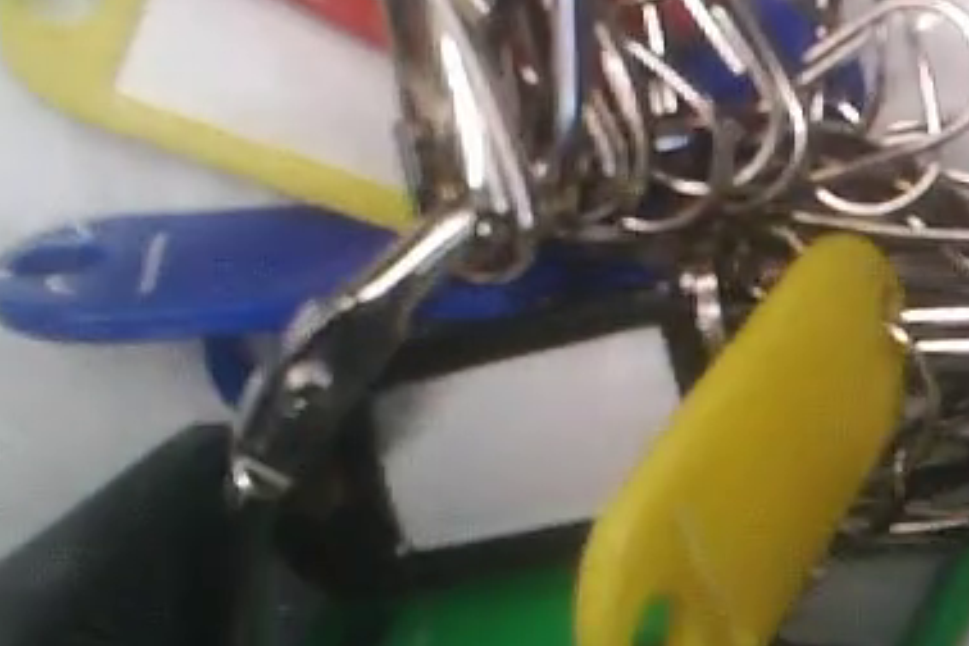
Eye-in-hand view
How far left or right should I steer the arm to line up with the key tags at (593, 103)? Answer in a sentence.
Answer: The left-right offset of the key tags at (593, 103) with respect to the end effector is 0.003m left.
